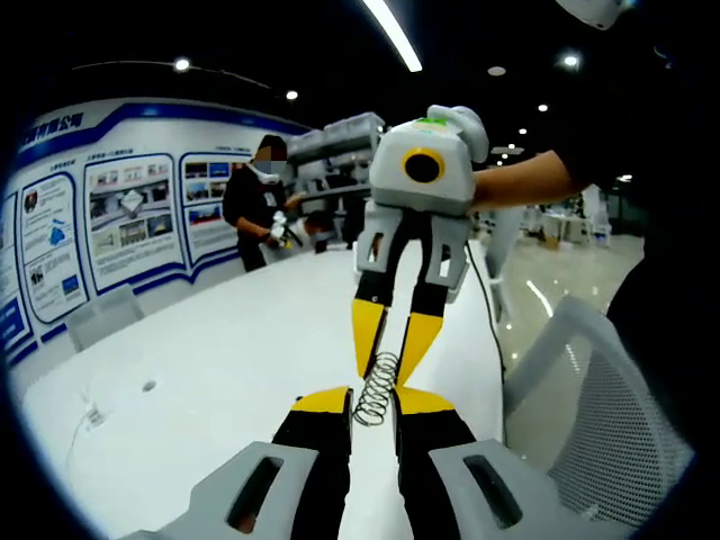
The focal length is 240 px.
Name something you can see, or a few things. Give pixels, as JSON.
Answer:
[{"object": "spring", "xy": [378, 392]}]

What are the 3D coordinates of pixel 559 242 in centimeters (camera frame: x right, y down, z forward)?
(388.9, -66.3, 364.0)

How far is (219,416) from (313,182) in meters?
2.45

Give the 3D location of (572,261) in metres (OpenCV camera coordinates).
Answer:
(3.344, -0.223, 2.830)

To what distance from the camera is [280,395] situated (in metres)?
0.33

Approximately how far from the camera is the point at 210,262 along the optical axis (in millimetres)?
2003

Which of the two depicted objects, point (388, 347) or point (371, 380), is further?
point (388, 347)

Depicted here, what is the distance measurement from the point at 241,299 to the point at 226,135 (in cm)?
224.5

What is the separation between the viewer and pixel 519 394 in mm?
259

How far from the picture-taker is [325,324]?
0.56 metres

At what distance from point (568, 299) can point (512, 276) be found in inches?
120.50

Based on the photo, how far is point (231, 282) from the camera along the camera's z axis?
1053mm

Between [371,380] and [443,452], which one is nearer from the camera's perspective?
[443,452]

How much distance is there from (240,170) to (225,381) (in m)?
1.48

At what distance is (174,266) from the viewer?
1.64 m

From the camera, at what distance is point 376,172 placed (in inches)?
6.16

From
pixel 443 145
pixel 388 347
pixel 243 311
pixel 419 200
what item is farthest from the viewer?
pixel 243 311

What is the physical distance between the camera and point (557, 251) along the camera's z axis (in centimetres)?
340.4
